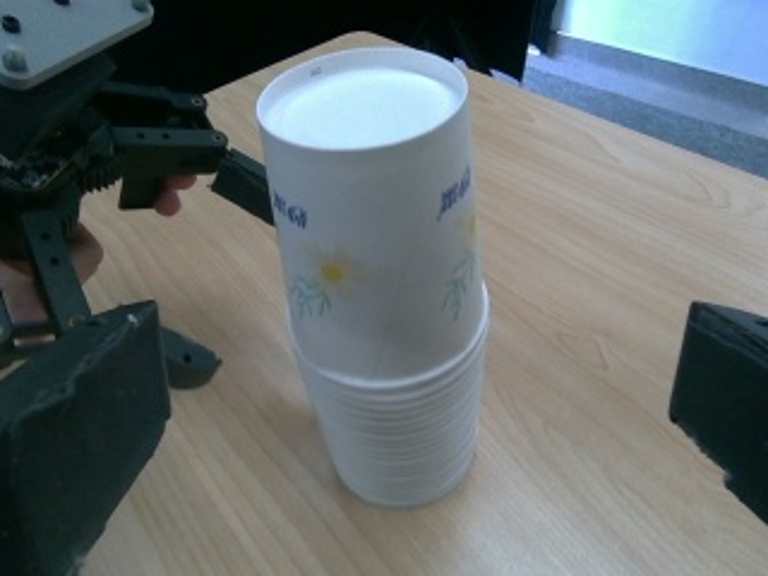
est. length of the top cup at column 363, row 111 = 9.4 cm
required jaw opening for the top cup at column 363, row 111 = 5.4 cm
depth of the top cup at column 363, row 111 = 12.8 cm
